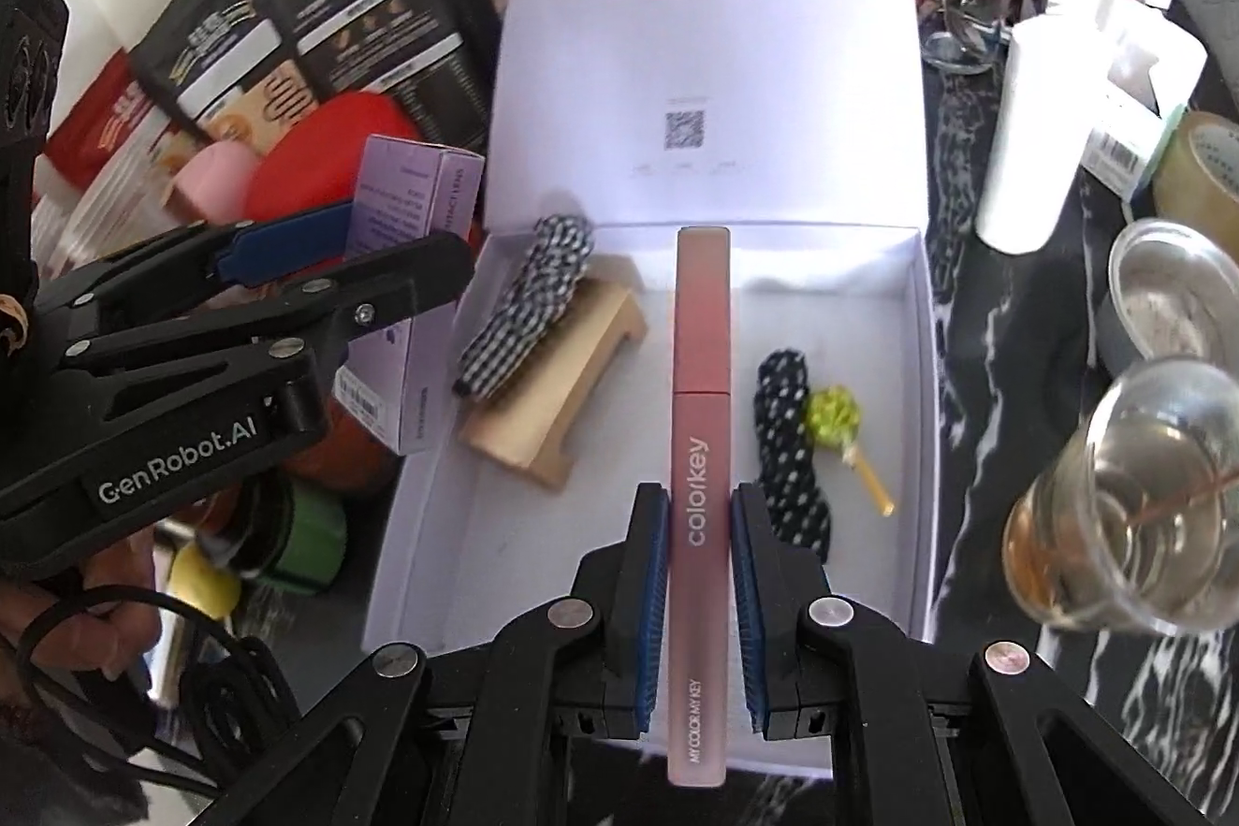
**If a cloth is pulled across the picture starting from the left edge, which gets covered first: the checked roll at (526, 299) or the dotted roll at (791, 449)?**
The checked roll.

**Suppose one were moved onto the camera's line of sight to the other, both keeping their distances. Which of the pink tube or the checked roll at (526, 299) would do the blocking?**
The pink tube.

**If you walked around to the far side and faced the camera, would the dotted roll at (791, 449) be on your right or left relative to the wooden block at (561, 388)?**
Left.

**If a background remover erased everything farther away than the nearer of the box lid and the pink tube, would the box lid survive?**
No.

